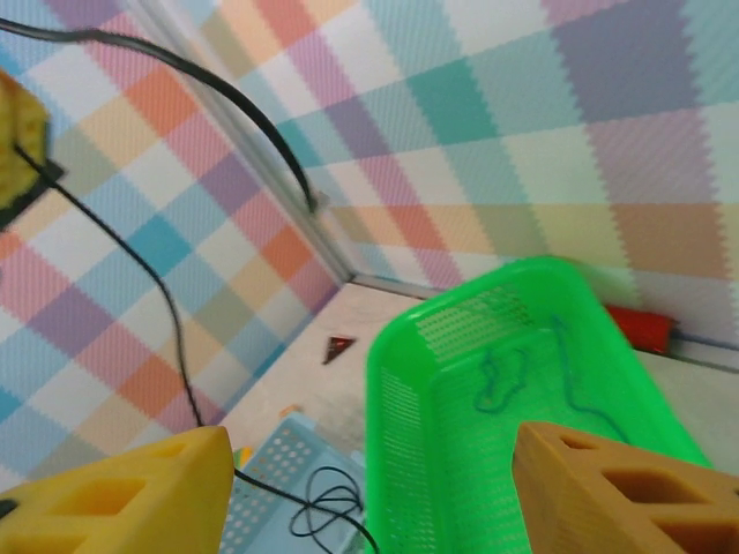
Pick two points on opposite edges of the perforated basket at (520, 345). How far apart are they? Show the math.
Actual size ≈ 26.5 cm
Edge pixels: (367, 480), (632, 351)
Size in the image = √((632 - 367)² + (480 - 351)²) = 295 px
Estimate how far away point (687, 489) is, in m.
0.064
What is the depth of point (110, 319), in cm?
74.9
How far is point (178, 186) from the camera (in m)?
0.787
